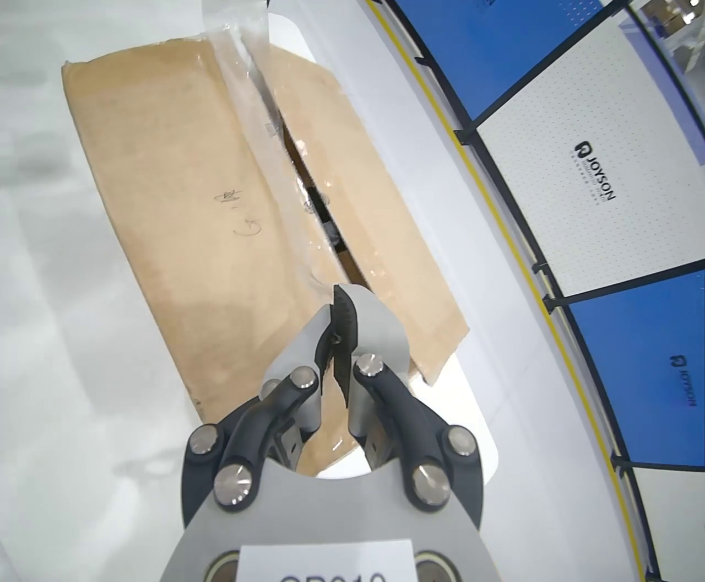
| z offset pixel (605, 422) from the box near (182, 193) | 178.1 cm |
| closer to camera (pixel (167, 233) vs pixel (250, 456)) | pixel (250, 456) |
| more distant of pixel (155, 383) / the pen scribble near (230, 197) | pixel (155, 383) |
